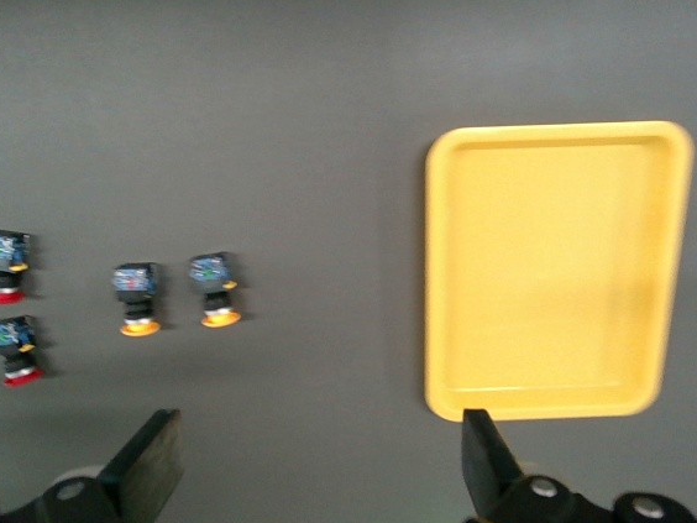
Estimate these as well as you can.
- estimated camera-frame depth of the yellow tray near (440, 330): 54 centimeters
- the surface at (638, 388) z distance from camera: 56 centimeters
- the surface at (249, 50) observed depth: 48 centimeters
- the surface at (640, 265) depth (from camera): 54 centimeters
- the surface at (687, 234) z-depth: 53 centimeters
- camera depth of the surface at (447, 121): 50 centimeters
